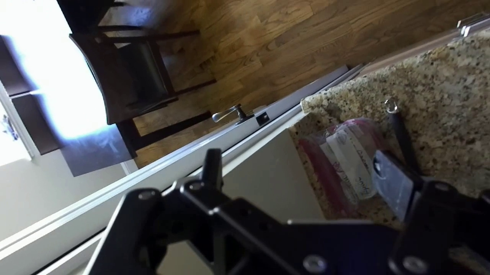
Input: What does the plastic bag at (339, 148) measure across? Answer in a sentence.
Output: Measured across, the plastic bag at (339, 148) comes to 6.4 inches.
